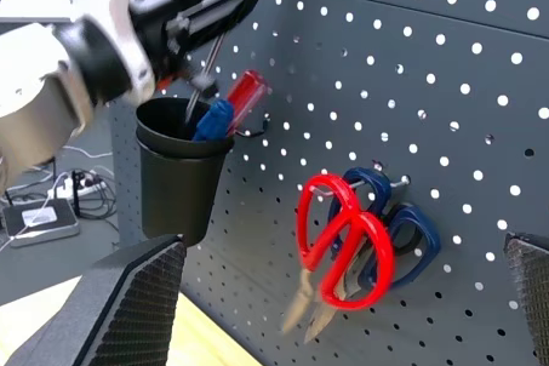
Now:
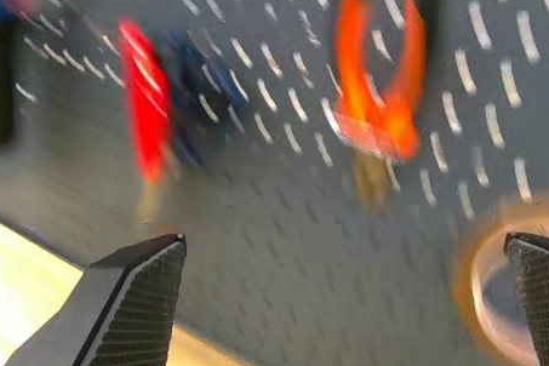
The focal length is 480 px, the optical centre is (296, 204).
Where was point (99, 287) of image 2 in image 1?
on the gripper
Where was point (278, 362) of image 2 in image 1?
out of view
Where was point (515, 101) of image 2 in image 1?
out of view
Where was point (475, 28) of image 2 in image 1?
out of view
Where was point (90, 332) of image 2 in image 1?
on the gripper
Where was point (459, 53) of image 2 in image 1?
out of view
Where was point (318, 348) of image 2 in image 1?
out of view
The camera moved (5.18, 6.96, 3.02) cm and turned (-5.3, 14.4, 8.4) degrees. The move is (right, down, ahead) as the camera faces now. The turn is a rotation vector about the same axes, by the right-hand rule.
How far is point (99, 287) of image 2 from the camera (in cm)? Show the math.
Match in image 1: it moves with the camera, so can't triangulate
Estimated depth ≈ 7.5 cm
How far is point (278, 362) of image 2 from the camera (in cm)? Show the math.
Match in image 1: out of view, so can't triangulate
Estimated depth ≈ 40.6 cm
